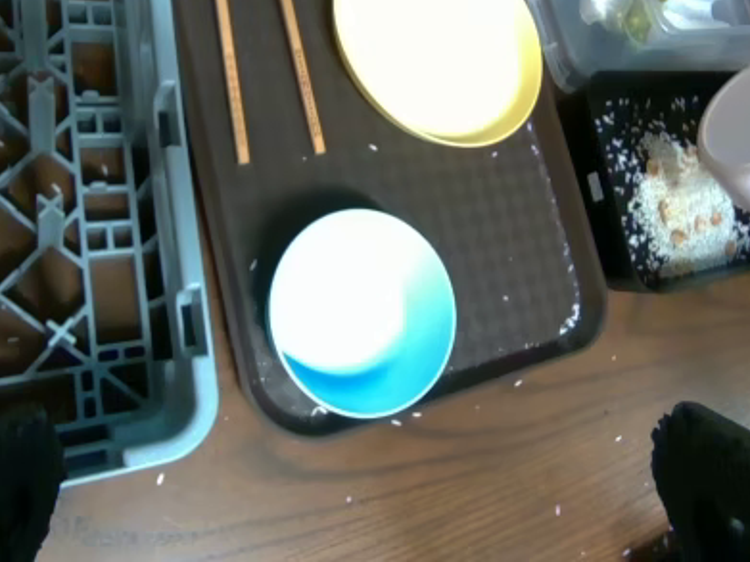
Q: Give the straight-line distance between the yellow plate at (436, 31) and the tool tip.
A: 43.8 cm
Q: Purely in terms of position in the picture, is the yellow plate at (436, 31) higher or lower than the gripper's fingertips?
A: higher
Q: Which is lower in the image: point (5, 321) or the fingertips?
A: the fingertips
